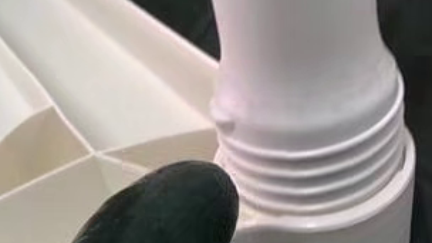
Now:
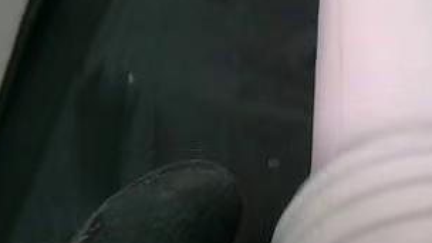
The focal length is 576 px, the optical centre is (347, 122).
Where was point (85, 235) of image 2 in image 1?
on the gripper
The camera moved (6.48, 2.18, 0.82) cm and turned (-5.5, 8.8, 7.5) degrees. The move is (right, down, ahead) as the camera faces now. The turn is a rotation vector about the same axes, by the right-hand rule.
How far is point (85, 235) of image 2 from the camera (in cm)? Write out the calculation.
Match in image 1: it moves with the camera, so can't triangulate
Estimated depth ≈ 7.0 cm
